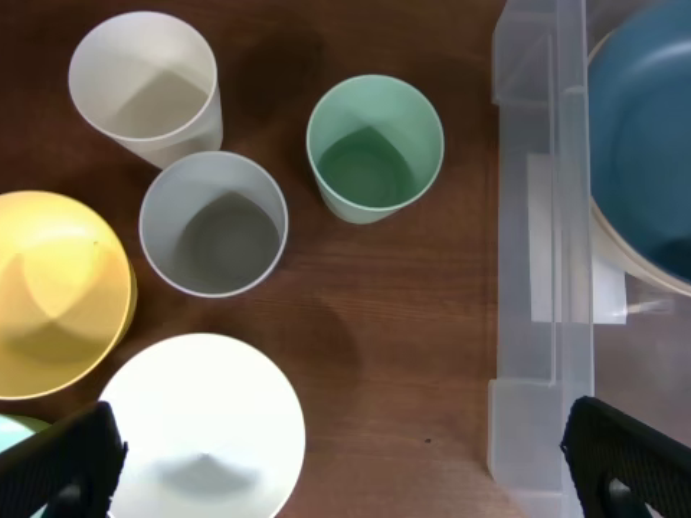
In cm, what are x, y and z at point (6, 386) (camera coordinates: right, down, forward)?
(-19.5, 7.3, 26.7)

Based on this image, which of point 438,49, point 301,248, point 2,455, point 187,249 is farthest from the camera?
point 438,49

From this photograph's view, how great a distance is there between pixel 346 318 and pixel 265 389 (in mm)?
72

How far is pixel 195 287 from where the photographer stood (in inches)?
10.68

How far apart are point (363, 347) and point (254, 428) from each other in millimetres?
89

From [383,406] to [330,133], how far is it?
185mm

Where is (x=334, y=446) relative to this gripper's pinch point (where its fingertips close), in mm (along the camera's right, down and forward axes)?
(-7, 91, 215)

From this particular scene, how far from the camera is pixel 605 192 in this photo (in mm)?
324

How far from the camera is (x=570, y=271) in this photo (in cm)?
20.7

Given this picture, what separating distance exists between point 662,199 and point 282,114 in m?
0.280

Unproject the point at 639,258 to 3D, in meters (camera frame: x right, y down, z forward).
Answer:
(0.175, 0.000, 0.275)

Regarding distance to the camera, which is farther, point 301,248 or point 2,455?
point 301,248

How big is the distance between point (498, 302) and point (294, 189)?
0.548 feet

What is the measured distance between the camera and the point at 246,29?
1.156 feet

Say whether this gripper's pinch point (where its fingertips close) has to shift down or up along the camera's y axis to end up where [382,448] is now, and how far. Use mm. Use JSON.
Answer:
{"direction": "down", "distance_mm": 93}

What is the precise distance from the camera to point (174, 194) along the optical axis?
0.263 metres

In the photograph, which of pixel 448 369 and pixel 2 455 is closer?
pixel 2 455

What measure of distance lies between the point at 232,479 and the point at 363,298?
0.146 m

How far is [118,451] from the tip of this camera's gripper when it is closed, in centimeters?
4.7

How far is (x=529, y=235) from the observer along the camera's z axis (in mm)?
341

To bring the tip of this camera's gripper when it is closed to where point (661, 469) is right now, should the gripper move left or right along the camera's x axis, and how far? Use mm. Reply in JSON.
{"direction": "right", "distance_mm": 47}

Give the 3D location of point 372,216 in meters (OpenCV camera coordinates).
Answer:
(0.015, -0.025, 0.273)

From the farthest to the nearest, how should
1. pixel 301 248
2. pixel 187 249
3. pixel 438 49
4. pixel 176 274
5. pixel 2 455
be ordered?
pixel 438 49 → pixel 301 248 → pixel 187 249 → pixel 176 274 → pixel 2 455

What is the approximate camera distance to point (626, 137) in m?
0.330

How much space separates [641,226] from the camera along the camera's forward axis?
32.6 cm

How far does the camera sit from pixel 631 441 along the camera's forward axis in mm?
75

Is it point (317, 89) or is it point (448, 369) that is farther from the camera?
point (317, 89)
